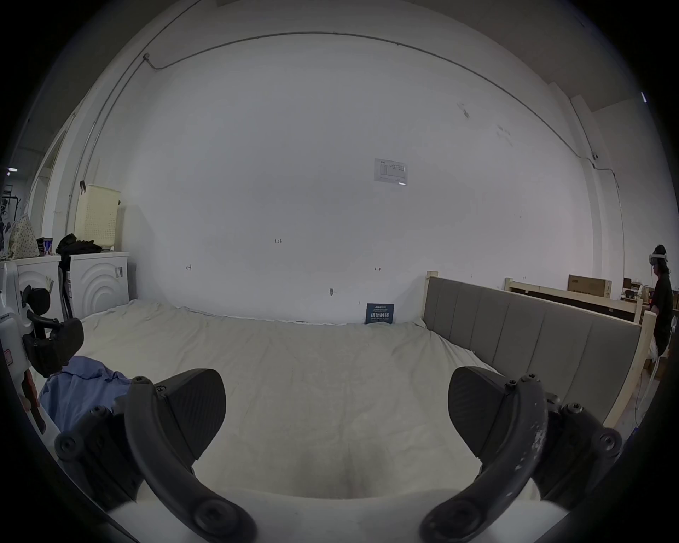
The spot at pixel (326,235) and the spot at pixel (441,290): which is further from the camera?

the spot at pixel (326,235)

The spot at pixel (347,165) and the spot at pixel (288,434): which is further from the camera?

the spot at pixel (347,165)

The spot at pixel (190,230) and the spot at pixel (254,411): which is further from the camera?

the spot at pixel (190,230)

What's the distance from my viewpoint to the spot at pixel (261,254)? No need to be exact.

115 cm

